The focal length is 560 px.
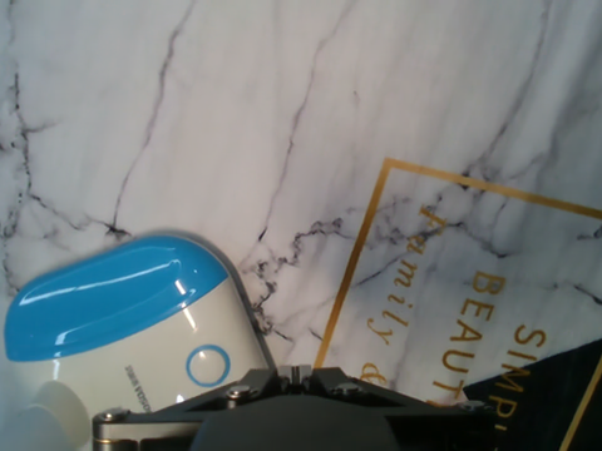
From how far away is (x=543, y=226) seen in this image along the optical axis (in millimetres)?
349

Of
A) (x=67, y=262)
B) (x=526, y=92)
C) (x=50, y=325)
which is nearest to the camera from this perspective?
(x=526, y=92)

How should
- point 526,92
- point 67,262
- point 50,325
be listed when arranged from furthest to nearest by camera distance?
point 67,262 > point 50,325 > point 526,92

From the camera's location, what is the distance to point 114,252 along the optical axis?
13.99 inches

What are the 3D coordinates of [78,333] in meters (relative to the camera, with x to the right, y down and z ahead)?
(-0.138, 0.067, 0.353)

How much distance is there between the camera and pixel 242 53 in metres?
0.345

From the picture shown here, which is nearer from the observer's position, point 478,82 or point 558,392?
point 478,82

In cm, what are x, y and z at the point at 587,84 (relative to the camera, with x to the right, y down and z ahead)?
(16.8, -8.3, 33.1)

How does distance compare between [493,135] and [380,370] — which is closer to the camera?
[493,135]

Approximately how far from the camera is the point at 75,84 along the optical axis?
357 millimetres

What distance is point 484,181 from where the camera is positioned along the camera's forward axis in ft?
1.137

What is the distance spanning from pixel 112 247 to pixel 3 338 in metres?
0.104

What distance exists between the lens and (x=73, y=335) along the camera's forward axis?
35.4 centimetres

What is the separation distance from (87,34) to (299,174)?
0.156m

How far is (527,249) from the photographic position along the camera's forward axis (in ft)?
1.155

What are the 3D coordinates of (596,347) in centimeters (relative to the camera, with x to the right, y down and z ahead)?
(18.7, 7.7, 36.0)

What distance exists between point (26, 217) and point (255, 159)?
157mm

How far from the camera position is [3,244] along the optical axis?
0.382m

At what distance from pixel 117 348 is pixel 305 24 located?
0.228m

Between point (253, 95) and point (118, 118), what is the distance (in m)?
0.088

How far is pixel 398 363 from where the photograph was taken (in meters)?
0.373

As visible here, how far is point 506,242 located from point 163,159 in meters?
0.221
